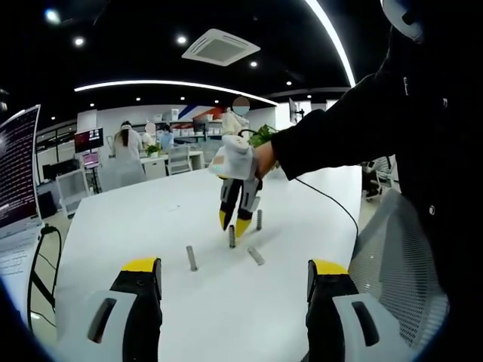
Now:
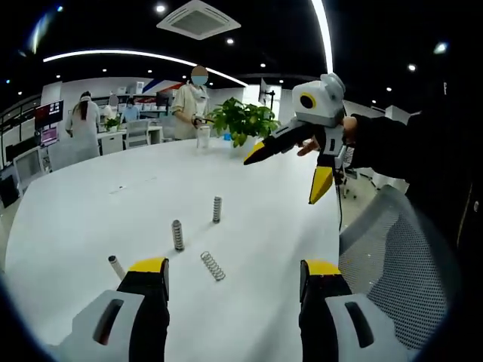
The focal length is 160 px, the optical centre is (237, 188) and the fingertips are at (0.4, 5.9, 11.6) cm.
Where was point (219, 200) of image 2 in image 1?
[261, 212]
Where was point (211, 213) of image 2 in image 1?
[255, 222]
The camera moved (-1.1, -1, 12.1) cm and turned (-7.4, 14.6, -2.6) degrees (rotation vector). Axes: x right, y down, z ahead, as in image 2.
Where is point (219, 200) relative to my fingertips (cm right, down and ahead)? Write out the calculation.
Same point in image 1: (261, 212)
Lens distortion: small
Without the rotation = (261, 212) rotated by (7.4, -14.6, 2.6) degrees = (219, 191)
Disparity in y = 191 − 200 = -9 px, too small to triangulate
Depth ≈ 30.6 cm
Right of the camera = (x − centre x) × depth / focal length = (219 − 237) × 30.6 / 160 = -3.4 cm
Down from the camera = (y − centre y) × depth / focal length = (200 − 188) × 30.6 / 160 = 2.3 cm
From the fingertips = (right, down, depth) − fingertips = (-3.4, 2.3, 30.6) − (0.4, 5.9, 11.6) = (-3.8, -3.6, 19.0) cm
Between the fingers? no
